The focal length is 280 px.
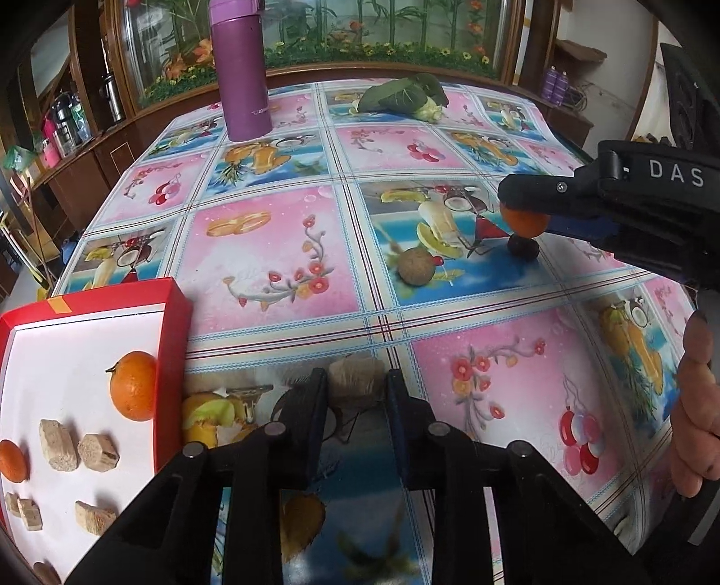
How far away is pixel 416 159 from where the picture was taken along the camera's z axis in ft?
0.856

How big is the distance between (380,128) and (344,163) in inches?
4.65

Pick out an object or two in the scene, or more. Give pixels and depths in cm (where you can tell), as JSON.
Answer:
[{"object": "purple flask", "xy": [244, 71]}, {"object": "red tray", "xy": [173, 315], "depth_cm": 12.6}, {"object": "brown round fruit", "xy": [416, 267], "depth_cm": 15.4}, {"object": "dark date-like fruit", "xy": [524, 246], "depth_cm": 17.4}, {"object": "leafy vegetable", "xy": [406, 97], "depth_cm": 31.7}]

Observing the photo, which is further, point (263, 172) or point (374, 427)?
point (263, 172)

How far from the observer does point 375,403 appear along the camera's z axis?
123mm

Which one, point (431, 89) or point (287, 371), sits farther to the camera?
point (431, 89)

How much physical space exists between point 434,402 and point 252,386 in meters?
0.092

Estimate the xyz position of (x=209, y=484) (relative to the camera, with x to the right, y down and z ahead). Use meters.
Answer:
(-0.042, 0.051, 0.059)

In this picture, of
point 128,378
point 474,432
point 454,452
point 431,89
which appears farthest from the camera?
point 431,89

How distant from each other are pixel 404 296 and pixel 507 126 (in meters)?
0.463

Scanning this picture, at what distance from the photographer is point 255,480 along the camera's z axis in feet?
0.184

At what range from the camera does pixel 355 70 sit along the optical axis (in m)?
0.842

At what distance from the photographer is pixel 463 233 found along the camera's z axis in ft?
0.640

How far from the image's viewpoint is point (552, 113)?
2.840 feet

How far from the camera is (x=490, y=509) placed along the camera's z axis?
0.311 ft

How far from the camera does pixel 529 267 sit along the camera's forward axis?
17.9 cm

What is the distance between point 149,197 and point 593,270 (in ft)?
1.509

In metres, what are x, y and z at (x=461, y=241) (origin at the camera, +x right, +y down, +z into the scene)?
(0.076, -0.046, 0.190)
